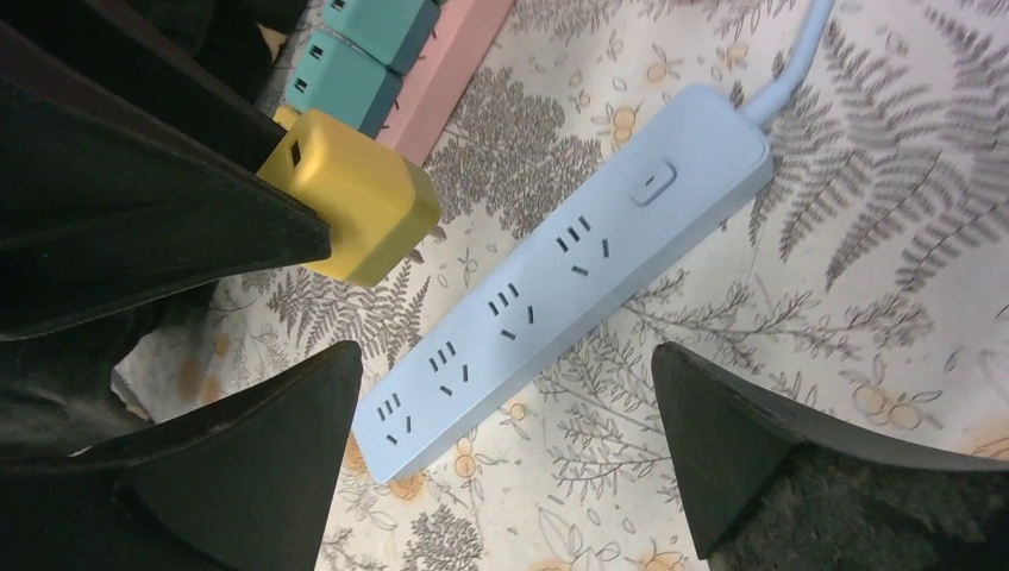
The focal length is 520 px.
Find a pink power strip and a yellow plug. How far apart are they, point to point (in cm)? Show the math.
Pink power strip: at (439, 95), depth ≈ 28.1 cm
Yellow plug: at (365, 189), depth ≈ 14.2 cm
Offset in the image plane ≈ 7.9 cm
Depth offset = 28.1 - 14.2 = 13.9 cm
Total distance = √(offset in the image plane² + depth offset²) = √(7.9² + 13.9²) = 16.0 cm
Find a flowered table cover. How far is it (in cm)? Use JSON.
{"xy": [839, 296], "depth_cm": 18.0}
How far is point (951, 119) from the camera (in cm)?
17.0
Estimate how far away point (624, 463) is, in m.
0.215
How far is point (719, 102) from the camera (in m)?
0.186
